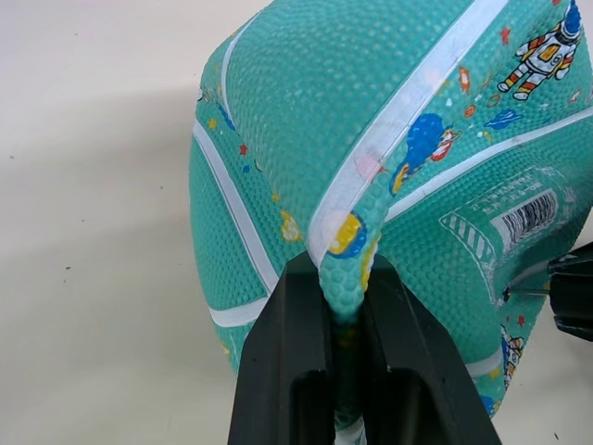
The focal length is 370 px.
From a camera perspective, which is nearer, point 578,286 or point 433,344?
point 433,344

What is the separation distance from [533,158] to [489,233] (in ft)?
0.173

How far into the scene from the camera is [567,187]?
5.74 inches

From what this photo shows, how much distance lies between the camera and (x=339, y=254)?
6.7 cm

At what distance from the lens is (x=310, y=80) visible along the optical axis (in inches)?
3.22

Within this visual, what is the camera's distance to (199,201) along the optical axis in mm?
139

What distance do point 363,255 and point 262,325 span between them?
0.074ft

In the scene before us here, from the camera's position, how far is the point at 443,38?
74 millimetres

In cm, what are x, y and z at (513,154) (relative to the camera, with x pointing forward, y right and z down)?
(14.8, 8.9, -2.8)

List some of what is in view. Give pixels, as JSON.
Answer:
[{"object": "thin metal needle", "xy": [527, 291]}]

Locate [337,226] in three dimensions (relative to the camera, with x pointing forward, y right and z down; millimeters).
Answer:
(68, 8, 1)

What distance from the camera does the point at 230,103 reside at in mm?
107

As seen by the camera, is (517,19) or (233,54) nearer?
(517,19)

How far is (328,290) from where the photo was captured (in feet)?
0.223

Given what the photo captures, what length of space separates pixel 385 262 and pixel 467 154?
8.9cm

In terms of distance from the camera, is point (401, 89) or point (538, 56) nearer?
point (401, 89)

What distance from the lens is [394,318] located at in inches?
2.49
